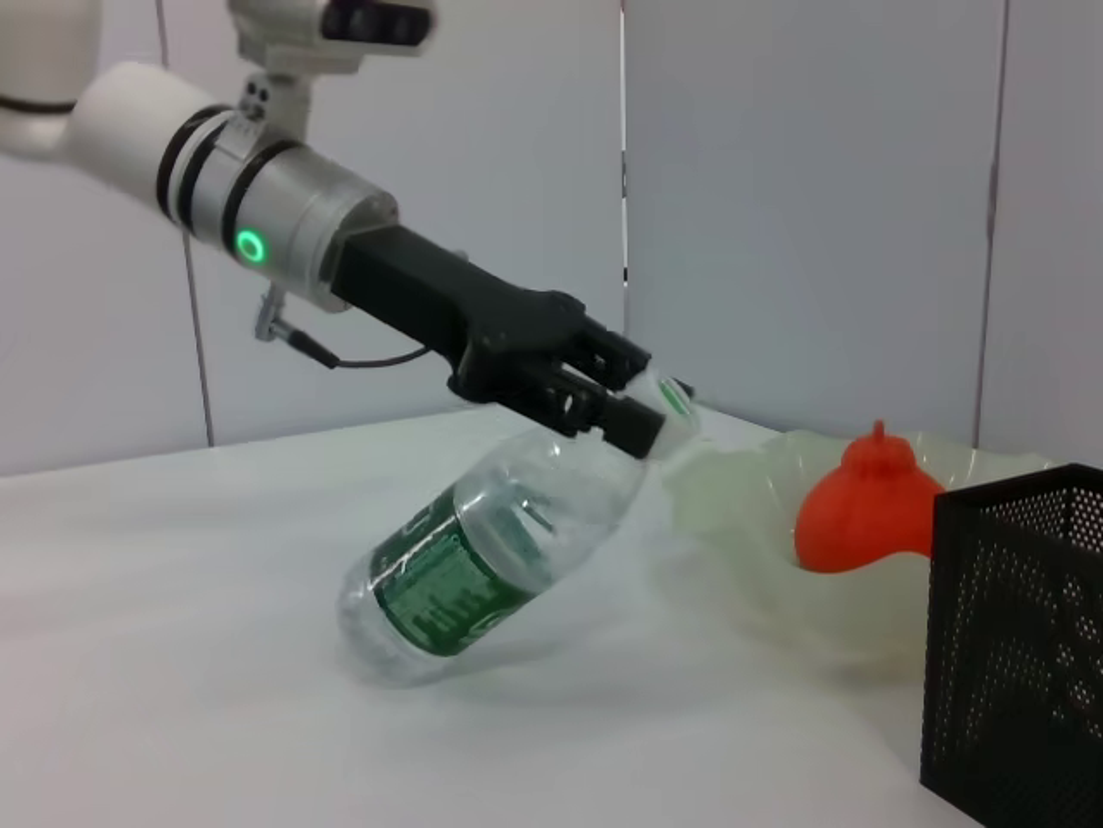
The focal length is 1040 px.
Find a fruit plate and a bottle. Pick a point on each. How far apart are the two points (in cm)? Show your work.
Fruit plate: pixel (736, 499), depth ≈ 59.0 cm
Bottle: pixel (542, 501), depth ≈ 42.2 cm
Offset across the image ≈ 10.8 cm
Depth offset = 59.0 - 42.2 = 16.8 cm
Distance = √(offset across the image² + depth offset²) = √(10.8² + 16.8²) = 20.0 cm
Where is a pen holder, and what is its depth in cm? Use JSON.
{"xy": [1012, 706], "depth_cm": 33.5}
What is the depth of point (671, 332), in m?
0.98
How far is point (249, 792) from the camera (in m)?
0.39
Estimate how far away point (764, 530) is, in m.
0.58
